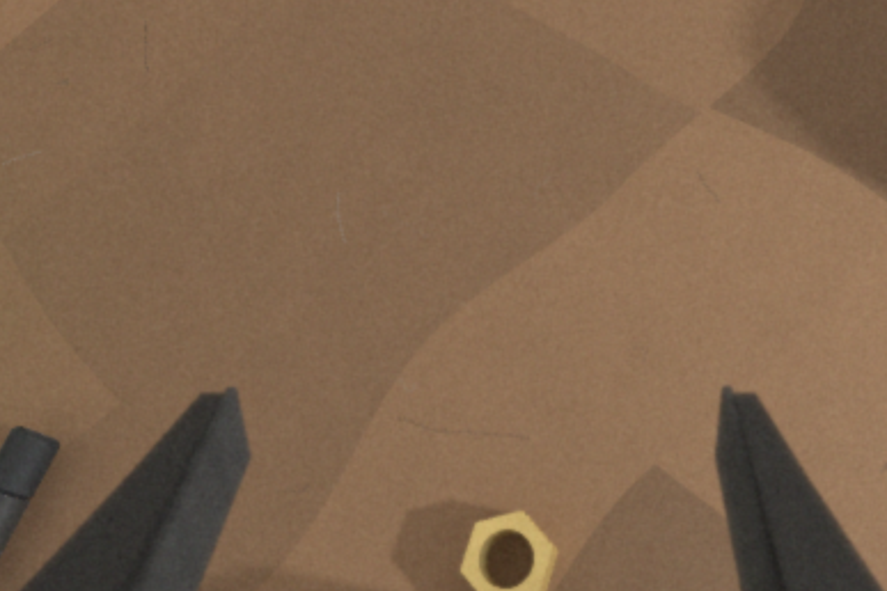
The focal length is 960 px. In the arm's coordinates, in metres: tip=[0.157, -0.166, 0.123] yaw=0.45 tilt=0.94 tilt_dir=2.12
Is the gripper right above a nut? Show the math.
Nut: at (482, 550)
Going straight down, the gripper lands at: (568, 508)
Gap right in the image ≈ -0.016 m
Gap up in the image ≈ -0.008 m
Image right, in the arm's axes = (cos(yaw), sin(yaw)) = (cos(0.45), sin(0.45)) = (0.900, 0.435)
Image up, in the arm's axes = (-sin(yaw), cos(yaw)) = (-0.435, 0.900)
Move = gap right * image right + gap up * image up = -0.016 * (0.900, 0.435) + (-0.008) * (-0.435, 0.900) = (-0.011, -0.014) m
New position = tip + move = (0.157, -0.166) + (-0.011, -0.014) = (0.146, -0.180) m
Distance to move = sqrt((-0.011)^2 + (-0.014)^2) = 0.018 m
Lined up (within 0.02 m)? 0.018 < 0.02, so yes
